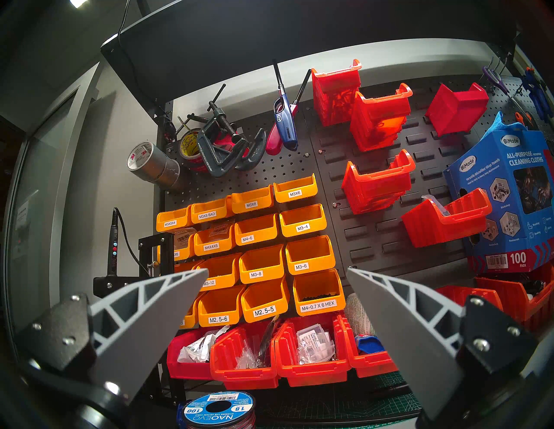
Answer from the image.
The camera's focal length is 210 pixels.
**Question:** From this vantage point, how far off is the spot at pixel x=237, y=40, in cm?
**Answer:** 54.0 cm

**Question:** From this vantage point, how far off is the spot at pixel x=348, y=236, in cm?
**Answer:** 47.5 cm

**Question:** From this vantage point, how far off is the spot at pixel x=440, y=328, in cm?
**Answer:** 6.1 cm

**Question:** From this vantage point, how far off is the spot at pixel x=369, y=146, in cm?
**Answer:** 48.9 cm

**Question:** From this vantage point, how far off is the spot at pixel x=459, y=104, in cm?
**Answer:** 37.2 cm

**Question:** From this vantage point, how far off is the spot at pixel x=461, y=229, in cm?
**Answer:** 29.8 cm

